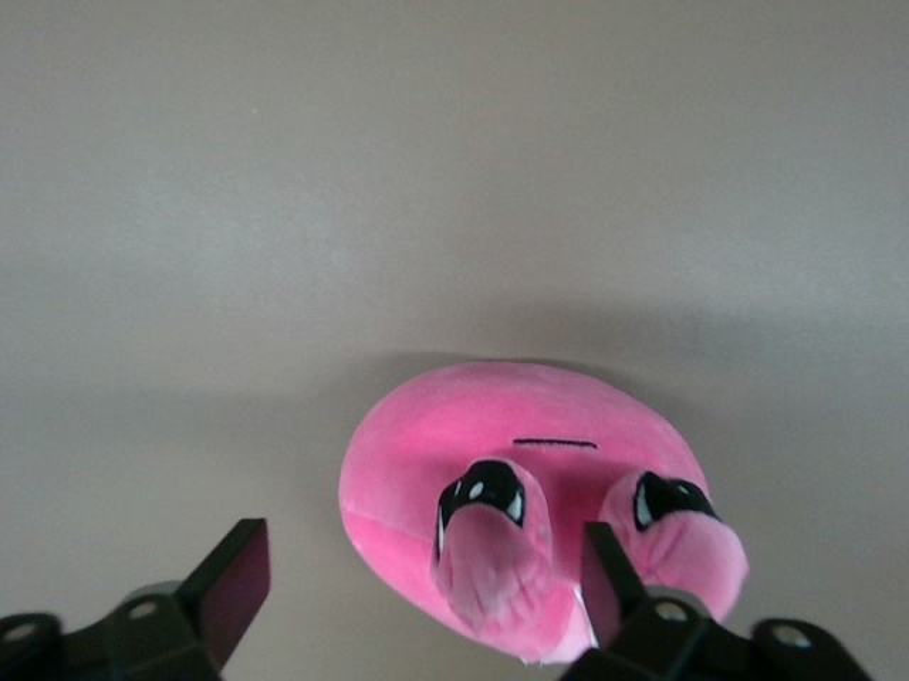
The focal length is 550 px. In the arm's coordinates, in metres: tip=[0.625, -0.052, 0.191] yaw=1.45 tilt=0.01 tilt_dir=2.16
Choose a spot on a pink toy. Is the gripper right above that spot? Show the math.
Pink toy: pixel (477, 471)
Going straight down, the gripper lands at: (432, 489)
Error right in the image ≈ 0.017 m
Error up in the image ≈ 0.016 m
Image right, in the arm's axes = (cos(yaw), sin(yaw)) = (cos(1.45), sin(1.45)) = (0.121, 0.993)
Image up, in the arm's axes = (-sin(yaw), cos(yaw)) = (-0.993, 0.121)
Move = error right × image right + error up × image up = 0.017 × (0.121, 0.993) + 0.016 × (-0.993, 0.121) = (-0.014, 0.019) m
New position = tip + move = (0.625, -0.052) + (-0.014, 0.019) = (0.611, -0.033) m
Distance to move = √((-0.014)² + 0.019²) = 0.024 m
Lined up (within 0.02 m)? 0.024 ≥ 0.02, so no
